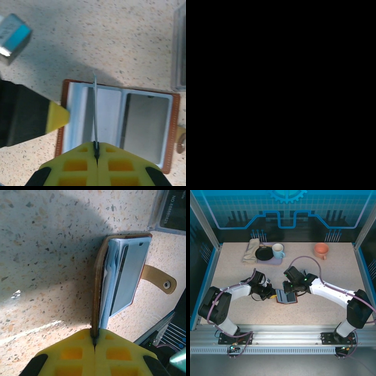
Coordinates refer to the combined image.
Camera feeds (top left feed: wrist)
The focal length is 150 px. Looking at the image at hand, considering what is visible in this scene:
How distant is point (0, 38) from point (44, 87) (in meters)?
0.123

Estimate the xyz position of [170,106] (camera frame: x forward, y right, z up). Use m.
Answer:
(0.191, 0.099, -0.017)

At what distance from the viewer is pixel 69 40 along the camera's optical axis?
246 millimetres

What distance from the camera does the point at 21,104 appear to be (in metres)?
0.145

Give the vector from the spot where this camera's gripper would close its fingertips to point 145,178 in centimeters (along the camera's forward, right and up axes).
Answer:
(-3.8, 1.6, 0.4)

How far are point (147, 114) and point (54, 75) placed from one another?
0.158 m

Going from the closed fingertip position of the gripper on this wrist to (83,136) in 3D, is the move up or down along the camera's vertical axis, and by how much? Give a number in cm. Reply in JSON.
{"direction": "down", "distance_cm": 1.9}

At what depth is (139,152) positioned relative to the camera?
0.196 meters

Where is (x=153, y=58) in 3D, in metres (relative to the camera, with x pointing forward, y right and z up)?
(0.204, 0.082, 0.047)

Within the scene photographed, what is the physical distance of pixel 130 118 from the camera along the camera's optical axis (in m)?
0.198

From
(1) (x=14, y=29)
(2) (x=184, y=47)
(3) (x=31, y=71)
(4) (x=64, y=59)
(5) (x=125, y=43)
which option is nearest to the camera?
(1) (x=14, y=29)

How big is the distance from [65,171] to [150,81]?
17.1cm

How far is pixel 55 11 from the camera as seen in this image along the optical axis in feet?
0.843

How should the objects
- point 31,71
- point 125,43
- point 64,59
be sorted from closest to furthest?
point 125,43 < point 64,59 < point 31,71

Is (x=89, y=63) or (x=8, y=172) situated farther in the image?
(x=8, y=172)

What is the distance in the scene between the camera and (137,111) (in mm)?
198

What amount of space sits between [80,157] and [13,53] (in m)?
0.134

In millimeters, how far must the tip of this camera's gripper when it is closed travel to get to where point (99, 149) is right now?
15

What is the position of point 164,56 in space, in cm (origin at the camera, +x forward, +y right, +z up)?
(20.0, 9.5, 4.8)

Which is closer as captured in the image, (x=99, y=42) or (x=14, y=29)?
(x=14, y=29)

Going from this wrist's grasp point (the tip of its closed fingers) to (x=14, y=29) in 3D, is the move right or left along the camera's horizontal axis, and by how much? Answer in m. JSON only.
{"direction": "left", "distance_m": 0.080}

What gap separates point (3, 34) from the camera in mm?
146

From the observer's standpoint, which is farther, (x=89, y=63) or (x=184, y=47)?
(x=89, y=63)

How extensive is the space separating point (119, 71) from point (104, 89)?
40mm

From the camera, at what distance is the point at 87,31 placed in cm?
23.7

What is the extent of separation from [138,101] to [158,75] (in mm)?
44

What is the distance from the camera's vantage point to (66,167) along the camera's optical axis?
6.9cm
